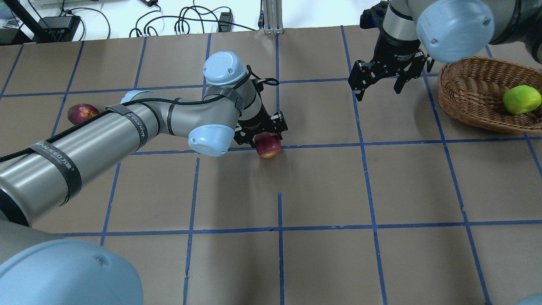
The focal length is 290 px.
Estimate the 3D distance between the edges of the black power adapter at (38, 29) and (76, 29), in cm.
14.1
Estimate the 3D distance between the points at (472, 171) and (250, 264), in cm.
66.4
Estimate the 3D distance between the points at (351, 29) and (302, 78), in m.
0.28
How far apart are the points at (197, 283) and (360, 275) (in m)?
0.41
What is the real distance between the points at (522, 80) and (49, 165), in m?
1.18
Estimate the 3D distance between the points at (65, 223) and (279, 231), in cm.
60.2
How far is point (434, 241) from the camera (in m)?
0.75
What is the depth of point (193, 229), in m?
0.80
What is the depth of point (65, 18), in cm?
124.4
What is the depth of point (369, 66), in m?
0.58
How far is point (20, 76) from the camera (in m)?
1.06
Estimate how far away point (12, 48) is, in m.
1.12
